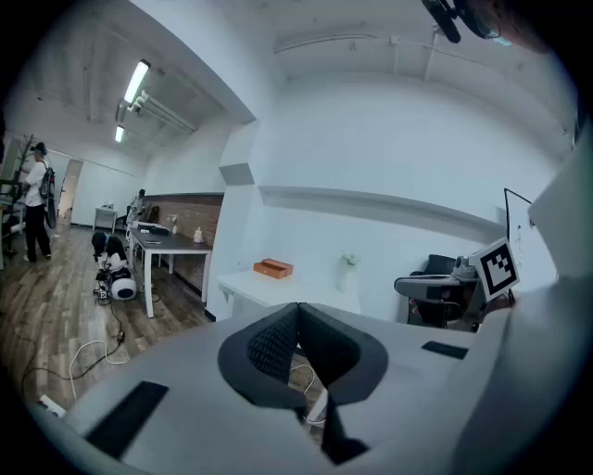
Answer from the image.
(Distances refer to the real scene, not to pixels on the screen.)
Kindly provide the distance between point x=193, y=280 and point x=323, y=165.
2.43 metres

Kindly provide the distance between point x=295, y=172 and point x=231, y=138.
0.87 metres

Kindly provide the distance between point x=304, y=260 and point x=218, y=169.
1.64 metres

